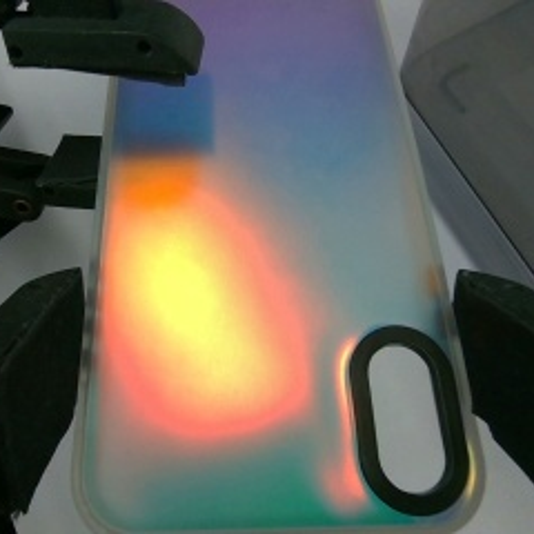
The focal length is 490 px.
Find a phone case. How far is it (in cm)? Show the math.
Pixel: (265, 272)
Opposite edges: (94, 265), (439, 265)
Size in the image = 439 - 94 = 345 px
Physical size ≈ 6.4 cm
Distance from the camera = focal length × physical size / size in the image = 490 × 6.4 / 345 = 9.1 cm
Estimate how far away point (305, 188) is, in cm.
9.4
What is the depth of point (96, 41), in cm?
10.2
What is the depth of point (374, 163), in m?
0.096
